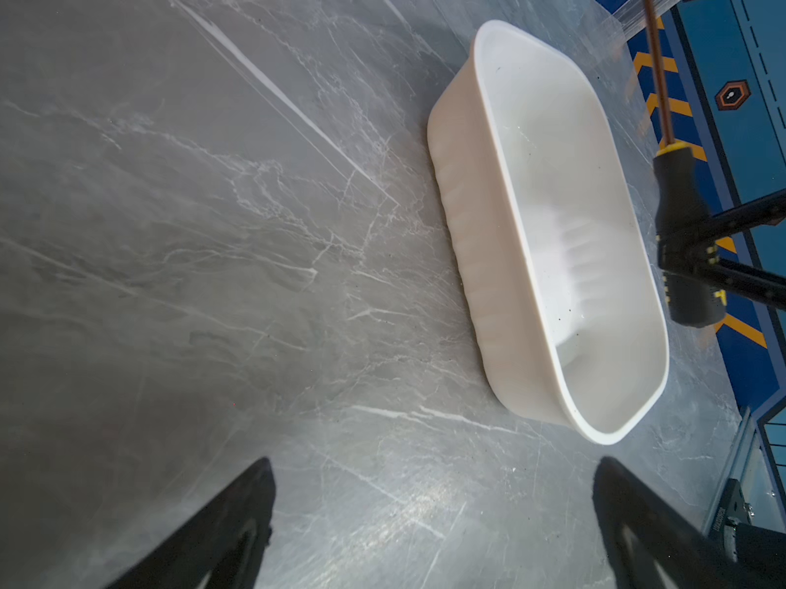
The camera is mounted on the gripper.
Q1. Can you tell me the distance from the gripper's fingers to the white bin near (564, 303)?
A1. 22.6 centimetres

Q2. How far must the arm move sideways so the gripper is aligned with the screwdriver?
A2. 14.5 centimetres right

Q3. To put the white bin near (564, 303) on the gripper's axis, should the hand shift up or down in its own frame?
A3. down

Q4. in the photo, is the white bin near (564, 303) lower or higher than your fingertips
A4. higher

